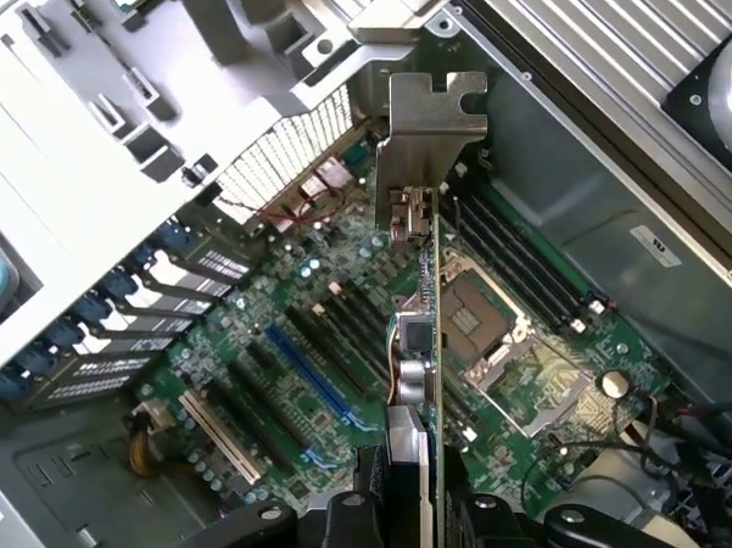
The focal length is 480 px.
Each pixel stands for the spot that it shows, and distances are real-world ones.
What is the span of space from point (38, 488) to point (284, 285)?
0.202 metres

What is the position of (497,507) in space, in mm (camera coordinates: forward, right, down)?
(95, 26, 47)

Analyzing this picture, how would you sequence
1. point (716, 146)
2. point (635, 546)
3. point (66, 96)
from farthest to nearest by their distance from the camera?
point (66, 96), point (716, 146), point (635, 546)

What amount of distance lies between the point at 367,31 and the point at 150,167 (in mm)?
220

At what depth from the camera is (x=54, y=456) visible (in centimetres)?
27.2

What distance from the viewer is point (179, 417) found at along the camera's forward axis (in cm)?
36.8

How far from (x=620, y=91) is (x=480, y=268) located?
207mm

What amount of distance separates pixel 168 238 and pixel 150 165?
14.7 cm

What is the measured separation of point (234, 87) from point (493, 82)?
0.251 m

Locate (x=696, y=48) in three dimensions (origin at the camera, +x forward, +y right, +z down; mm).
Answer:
(420, 292, -200)

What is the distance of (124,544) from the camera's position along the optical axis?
0.264 m

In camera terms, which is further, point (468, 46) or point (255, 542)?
point (468, 46)

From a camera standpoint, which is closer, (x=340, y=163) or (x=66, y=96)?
(x=340, y=163)

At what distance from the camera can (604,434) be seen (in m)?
0.359

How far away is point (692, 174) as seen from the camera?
1.328ft

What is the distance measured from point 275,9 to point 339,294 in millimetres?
266

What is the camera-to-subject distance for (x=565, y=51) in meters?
0.423

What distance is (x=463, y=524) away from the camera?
93mm

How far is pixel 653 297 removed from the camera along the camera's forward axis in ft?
1.012

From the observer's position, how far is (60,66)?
0.425 m

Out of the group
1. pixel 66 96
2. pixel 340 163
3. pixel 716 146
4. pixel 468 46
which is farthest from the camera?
pixel 66 96

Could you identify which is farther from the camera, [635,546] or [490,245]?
[490,245]

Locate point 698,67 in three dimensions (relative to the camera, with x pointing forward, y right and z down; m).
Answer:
(0.409, 0.286, -0.178)
